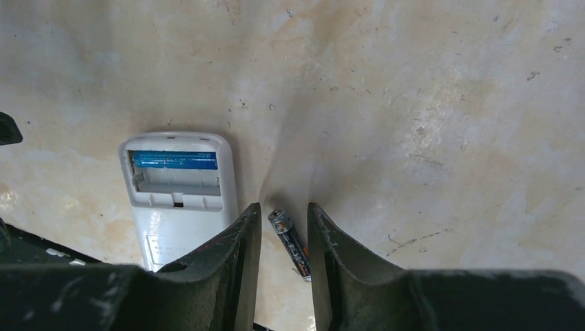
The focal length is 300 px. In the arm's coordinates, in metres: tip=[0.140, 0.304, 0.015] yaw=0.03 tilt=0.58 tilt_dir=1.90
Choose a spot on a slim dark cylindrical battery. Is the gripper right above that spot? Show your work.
Slim dark cylindrical battery: at (290, 244)
Going straight down, the gripper lands at: (286, 205)
Gap right in the image ≈ 0.003 m
Gap up in the image ≈ -0.021 m
Image right, in the arm's axes = (cos(yaw), sin(yaw)) = (cos(0.03), sin(0.03)) = (1.000, 0.030)
Image up, in the arm's axes = (-sin(yaw), cos(yaw)) = (-0.030, 1.000)
Move = gap right × image right + gap up × image up = 0.003 × (1.000, 0.030) + (-0.021) × (-0.030, 1.000) = (0.004, -0.021) m
New position = tip + move = (0.140, 0.304) + (0.004, -0.021) = (0.144, 0.283) m
Distance to move = √(0.004² + (-0.021)²) = 0.021 m
Lined up (within 0.02 m)? 0.021 ≥ 0.02, so no
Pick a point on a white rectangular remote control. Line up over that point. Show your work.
White rectangular remote control: at (176, 233)
Going straight down, the gripper lands at: (286, 205)
Gap right in the image ≈ -0.052 m
Gap up in the image ≈ -0.012 m
Image right, in the arm's axes = (cos(yaw), sin(yaw)) = (cos(0.03), sin(0.03)) = (1.000, 0.030)
Image up, in the arm's axes = (-sin(yaw), cos(yaw)) = (-0.030, 1.000)
Move = gap right × image right + gap up × image up = -0.052 × (1.000, 0.030) + (-0.012) × (-0.030, 1.000) = (-0.052, -0.014) m
New position = tip + move = (0.140, 0.304) + (-0.052, -0.014) = (0.088, 0.290) m
Distance to move = √((-0.052)² + (-0.014)²) = 0.054 m
Lined up already (within 0.02 m)? 0.054 ≥ 0.02, so no
